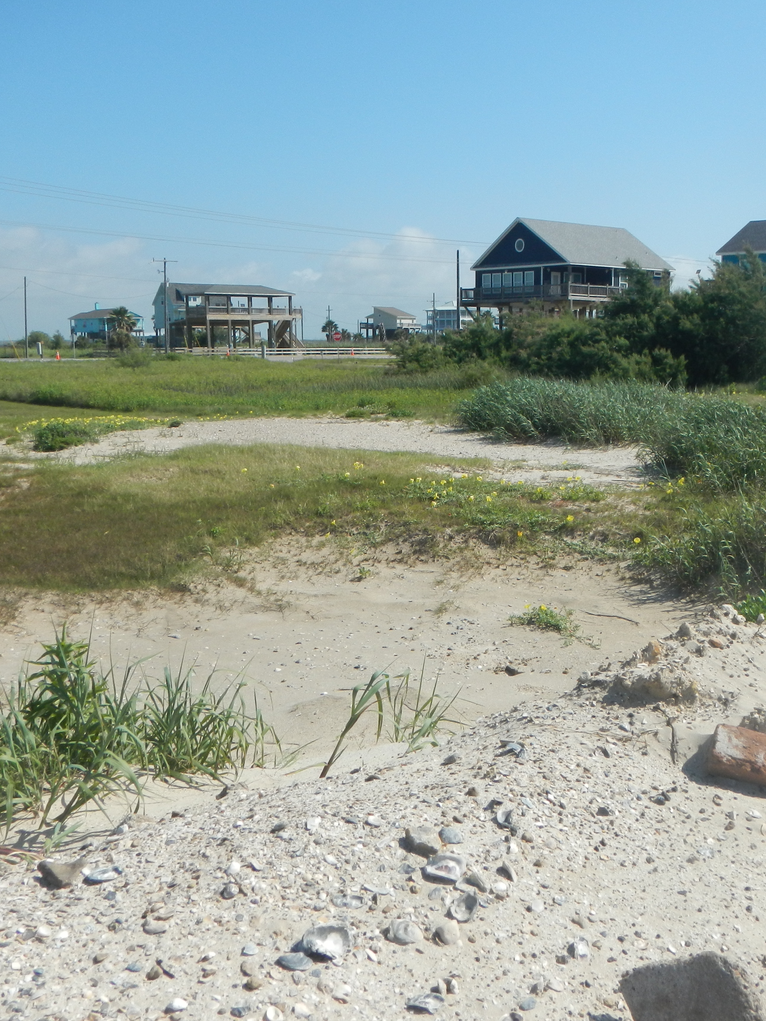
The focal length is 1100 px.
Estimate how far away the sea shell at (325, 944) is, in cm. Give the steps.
Endpoints: (296, 943), (351, 947)
Actual size ≈ 9.0 cm
Size in pixels = √((351 − 296)² + (947 − 943)²) = 55 px
Depth = focal length × actual size ÷ size in pixels = 1100 × 9.0 ÷ 55 = 180.0 cm
